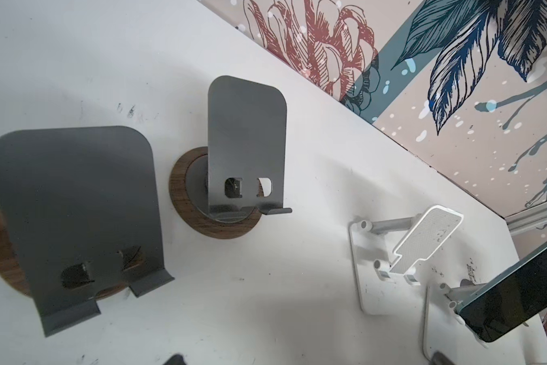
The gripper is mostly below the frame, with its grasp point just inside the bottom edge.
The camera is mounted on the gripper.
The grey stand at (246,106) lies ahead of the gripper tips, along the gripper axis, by 6.4 in.
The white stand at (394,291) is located 12.2 in from the end effector's fingertips.
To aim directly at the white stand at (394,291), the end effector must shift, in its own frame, down.
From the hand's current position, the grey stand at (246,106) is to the left.
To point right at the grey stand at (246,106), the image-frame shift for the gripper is up.
